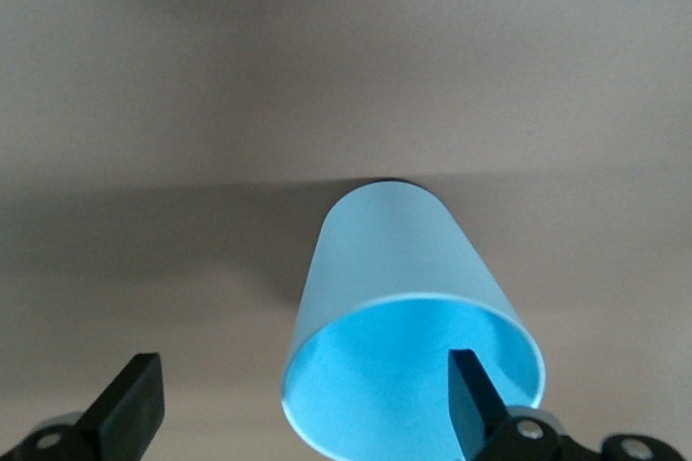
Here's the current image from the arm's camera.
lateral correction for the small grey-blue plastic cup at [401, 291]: Right
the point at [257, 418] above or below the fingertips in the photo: Below
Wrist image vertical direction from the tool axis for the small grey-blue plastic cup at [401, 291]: Up
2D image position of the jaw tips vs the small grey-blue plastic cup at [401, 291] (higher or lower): Lower
